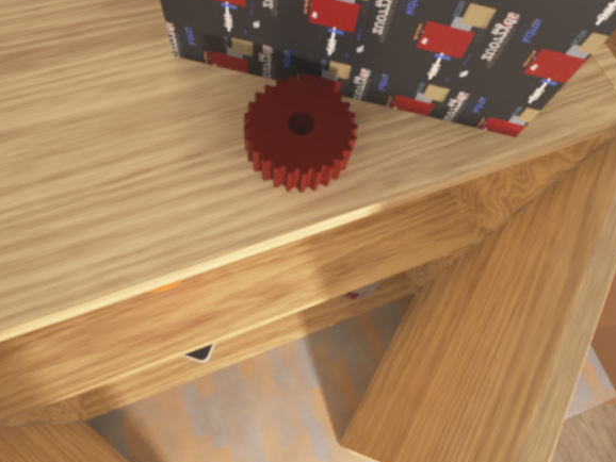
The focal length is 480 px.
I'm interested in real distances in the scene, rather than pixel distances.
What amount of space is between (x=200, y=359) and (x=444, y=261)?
33.6 centimetres

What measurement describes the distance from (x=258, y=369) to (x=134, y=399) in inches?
6.37

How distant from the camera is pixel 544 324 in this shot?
25.9cm

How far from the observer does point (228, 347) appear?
0.642 m

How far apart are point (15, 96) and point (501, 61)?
0.245 m

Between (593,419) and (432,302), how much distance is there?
132.2 centimetres

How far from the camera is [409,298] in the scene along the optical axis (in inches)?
27.74

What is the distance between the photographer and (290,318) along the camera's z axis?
2.178 ft

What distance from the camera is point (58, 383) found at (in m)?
0.406

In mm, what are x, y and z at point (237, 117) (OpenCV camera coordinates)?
(-38, -61, 260)

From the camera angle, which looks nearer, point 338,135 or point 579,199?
point 338,135

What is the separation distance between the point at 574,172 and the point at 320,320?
40.3cm

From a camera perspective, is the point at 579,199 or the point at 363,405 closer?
the point at 579,199

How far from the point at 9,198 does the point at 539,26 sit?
0.254m

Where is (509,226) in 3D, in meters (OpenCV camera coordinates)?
(0.179, -0.004, 0.426)

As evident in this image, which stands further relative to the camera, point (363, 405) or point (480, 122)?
point (363, 405)

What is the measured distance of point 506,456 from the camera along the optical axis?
220 millimetres

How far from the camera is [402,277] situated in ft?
2.300

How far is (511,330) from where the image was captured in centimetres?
29.6

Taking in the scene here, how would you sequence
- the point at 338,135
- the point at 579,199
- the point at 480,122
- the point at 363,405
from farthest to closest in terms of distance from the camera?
the point at 363,405 > the point at 579,199 > the point at 480,122 > the point at 338,135

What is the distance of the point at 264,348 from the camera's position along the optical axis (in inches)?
25.44

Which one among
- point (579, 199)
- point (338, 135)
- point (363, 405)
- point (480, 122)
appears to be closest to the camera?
point (338, 135)

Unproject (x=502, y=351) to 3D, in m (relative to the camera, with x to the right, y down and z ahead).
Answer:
(0.118, 0.074, 0.290)
